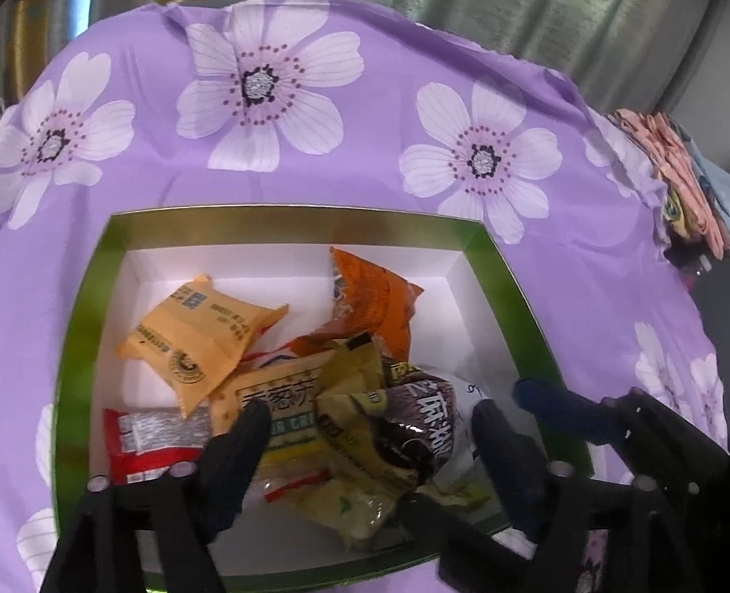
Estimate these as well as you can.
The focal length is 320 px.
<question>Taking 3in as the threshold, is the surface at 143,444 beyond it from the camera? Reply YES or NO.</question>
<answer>YES</answer>
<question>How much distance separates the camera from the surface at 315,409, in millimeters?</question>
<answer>Depth: 145mm.</answer>
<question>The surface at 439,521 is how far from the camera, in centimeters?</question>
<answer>About 7.1cm.</answer>
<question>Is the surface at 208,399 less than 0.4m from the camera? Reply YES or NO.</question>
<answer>YES</answer>
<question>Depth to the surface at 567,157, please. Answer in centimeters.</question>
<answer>37.8cm or so.</answer>
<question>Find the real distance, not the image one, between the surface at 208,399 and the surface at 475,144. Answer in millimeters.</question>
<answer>approx 408mm</answer>
